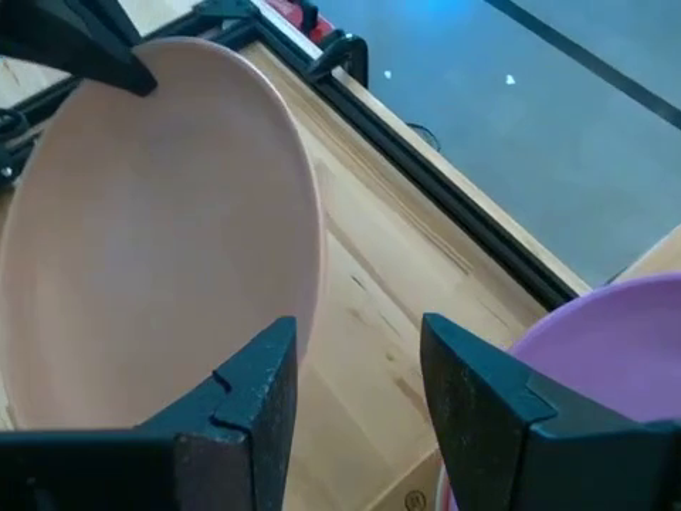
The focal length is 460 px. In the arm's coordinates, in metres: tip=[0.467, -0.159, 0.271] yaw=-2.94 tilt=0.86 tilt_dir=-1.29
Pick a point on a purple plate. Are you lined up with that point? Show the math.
Purple plate: pixel (650, 356)
Where the gripper would land if lowered straight down: (361, 452)
Offset right in the picture ≈ 0.113 m
Offset up in the picture ≈ 0.016 m
Picture right, in the arm's axes = (cos(yaw), sin(yaw)) = (cos(-2.94), sin(-2.94)) = (-0.980, -0.200)
Picture up, in the arm's axes = (-sin(yaw), cos(yaw)) = (0.200, -0.980)
Move = offset right × picture right + offset up × picture up = 0.113 × (-0.980, -0.200) + 0.016 × (0.200, -0.980) = (-0.108, -0.038) m
Goal = tip + move = (0.467, -0.159) + (-0.108, -0.038) = (0.359, -0.197) m
Length of the move = √((-0.108)² + (-0.038)²) = 0.114 m
Lined up (within 0.02 m)? 0.114 ≥ 0.02, so no
